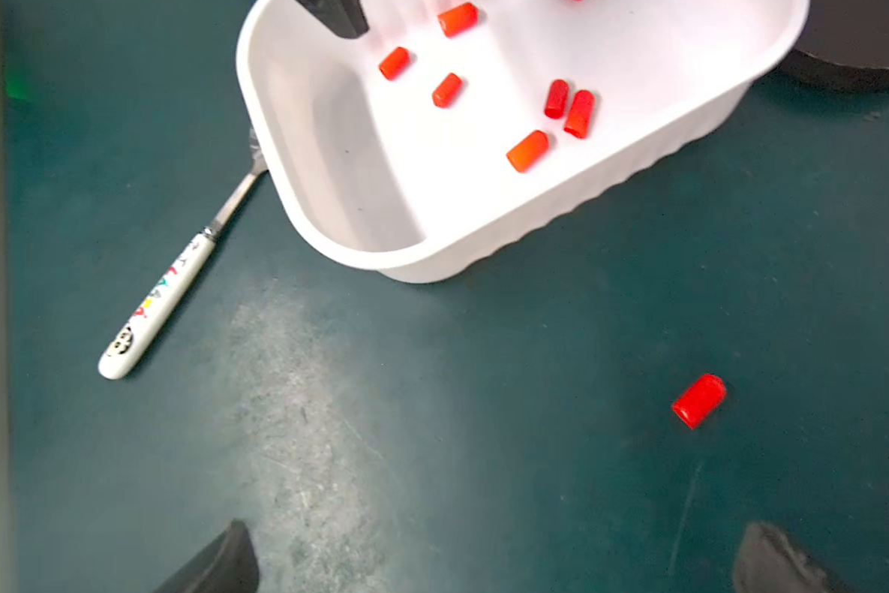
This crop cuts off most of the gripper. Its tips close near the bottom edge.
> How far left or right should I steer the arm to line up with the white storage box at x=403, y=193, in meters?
left 0.049
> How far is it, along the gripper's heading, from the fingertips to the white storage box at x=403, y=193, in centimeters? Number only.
21.5
